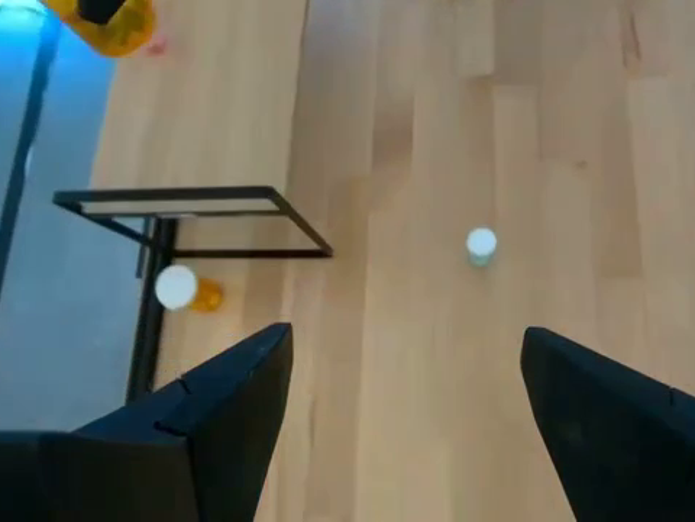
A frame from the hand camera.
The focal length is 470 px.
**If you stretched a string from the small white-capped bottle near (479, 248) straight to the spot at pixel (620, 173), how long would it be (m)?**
0.190 m

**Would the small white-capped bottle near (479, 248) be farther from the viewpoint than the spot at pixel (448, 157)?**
no

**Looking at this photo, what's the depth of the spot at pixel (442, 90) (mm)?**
557 mm

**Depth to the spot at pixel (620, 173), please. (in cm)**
48.4 cm

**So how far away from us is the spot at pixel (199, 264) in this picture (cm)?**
56.8 cm

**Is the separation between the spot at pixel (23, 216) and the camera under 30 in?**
no

